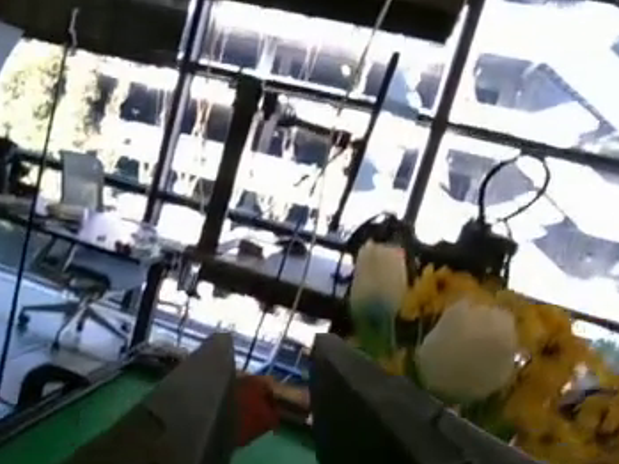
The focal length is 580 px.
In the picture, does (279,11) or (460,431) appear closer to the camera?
(460,431)

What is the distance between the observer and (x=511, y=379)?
0.286m

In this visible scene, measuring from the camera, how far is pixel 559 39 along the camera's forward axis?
3.433 m

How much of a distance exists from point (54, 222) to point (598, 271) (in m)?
3.023

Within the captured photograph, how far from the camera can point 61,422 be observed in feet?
2.135

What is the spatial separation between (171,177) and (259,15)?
3.734 feet

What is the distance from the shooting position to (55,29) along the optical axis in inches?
136.54

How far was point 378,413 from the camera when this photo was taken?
0.075 metres

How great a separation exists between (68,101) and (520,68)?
275.5 centimetres

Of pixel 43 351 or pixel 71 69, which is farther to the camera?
pixel 71 69

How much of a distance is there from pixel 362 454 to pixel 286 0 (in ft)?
11.616

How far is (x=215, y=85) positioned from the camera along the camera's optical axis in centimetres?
360.4

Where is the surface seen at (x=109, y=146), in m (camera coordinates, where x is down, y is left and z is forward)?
(-0.572, 1.332, 3.683)

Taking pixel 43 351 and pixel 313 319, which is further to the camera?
pixel 43 351

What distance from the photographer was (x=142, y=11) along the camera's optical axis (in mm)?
3470

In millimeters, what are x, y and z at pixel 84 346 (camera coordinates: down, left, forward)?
(684, 1349, 3251)

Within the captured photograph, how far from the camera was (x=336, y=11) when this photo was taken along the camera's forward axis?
334.7 cm

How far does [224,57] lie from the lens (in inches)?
138.54

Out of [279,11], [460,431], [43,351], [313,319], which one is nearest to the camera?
[460,431]

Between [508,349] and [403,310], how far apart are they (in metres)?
0.075

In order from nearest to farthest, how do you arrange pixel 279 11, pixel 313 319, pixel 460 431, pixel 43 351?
pixel 460 431, pixel 313 319, pixel 43 351, pixel 279 11

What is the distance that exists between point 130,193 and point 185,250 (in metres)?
2.631

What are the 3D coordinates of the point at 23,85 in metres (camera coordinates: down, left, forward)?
(-0.933, 1.807, 3.445)
